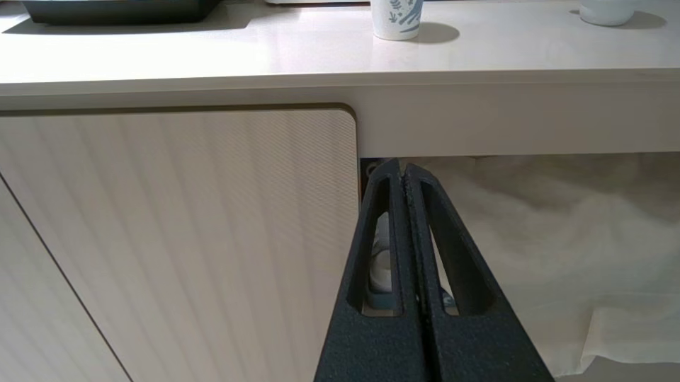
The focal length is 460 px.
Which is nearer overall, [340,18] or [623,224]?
[340,18]

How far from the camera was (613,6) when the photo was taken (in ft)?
1.724

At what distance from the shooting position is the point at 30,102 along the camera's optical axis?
0.500 metres

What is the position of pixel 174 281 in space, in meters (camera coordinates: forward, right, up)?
(0.648, -0.227, -0.125)

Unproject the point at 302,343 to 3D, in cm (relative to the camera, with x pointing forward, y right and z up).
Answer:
(73.4, -5.9, -24.1)

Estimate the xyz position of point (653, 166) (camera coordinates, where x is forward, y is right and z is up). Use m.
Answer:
(0.769, 0.543, 0.043)

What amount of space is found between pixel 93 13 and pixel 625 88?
0.632m

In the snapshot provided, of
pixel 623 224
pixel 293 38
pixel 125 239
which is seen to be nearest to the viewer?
pixel 293 38

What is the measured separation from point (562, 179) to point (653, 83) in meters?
0.317

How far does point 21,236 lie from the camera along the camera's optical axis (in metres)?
0.606

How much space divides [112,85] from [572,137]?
1.605 feet

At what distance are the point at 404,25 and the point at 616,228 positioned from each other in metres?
0.492

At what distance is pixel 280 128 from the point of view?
1.618 ft

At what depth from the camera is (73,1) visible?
0.572 metres

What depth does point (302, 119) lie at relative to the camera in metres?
0.486

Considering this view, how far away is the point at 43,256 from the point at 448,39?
23.04 inches

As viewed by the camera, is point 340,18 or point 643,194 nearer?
point 340,18

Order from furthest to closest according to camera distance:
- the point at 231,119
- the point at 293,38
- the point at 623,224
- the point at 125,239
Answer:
the point at 623,224
the point at 125,239
the point at 293,38
the point at 231,119

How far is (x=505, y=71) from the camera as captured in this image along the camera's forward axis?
0.453 meters

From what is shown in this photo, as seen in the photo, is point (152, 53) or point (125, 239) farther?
point (125, 239)

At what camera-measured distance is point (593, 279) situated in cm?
75.7

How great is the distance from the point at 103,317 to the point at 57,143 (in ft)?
1.015

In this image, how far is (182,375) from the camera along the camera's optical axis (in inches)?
31.47
